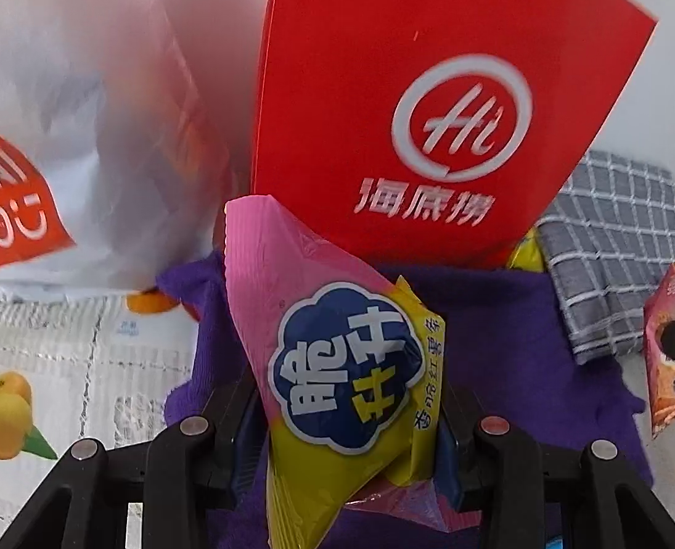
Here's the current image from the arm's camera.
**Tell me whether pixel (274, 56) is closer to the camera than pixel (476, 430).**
No.

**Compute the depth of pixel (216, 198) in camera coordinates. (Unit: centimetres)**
~25.4 cm.

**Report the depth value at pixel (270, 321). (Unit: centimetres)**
~9.2 cm.

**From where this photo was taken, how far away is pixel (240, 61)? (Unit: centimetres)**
~24.7 cm.

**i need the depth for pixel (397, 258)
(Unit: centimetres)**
~28.6 cm.

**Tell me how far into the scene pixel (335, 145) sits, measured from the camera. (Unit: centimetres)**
~19.9 cm.

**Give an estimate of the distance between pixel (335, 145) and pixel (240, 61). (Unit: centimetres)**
~12.4 cm.

